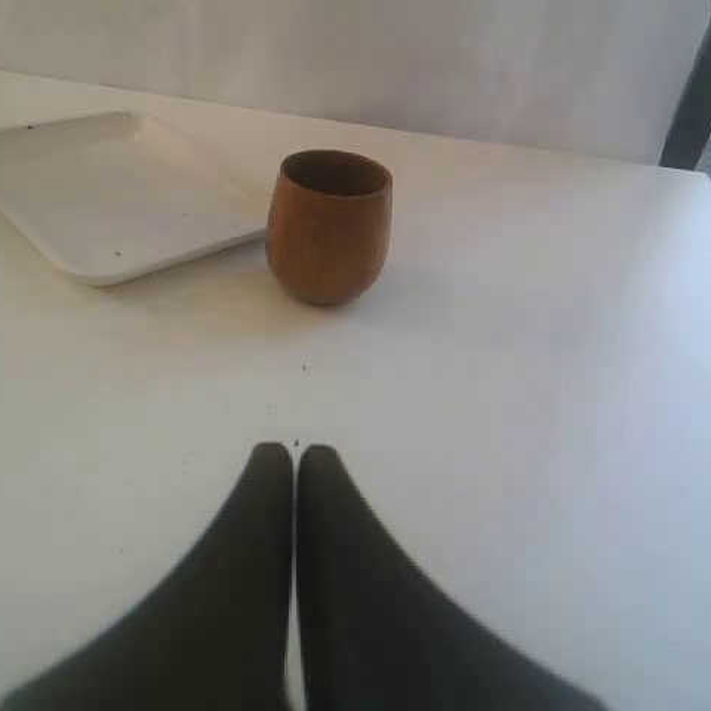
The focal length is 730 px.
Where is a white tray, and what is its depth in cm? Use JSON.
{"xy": [116, 196], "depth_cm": 54.0}
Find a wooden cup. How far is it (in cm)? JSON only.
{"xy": [329, 211], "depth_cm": 39.6}
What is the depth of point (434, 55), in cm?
68.1
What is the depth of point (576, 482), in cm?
34.4
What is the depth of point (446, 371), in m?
0.41
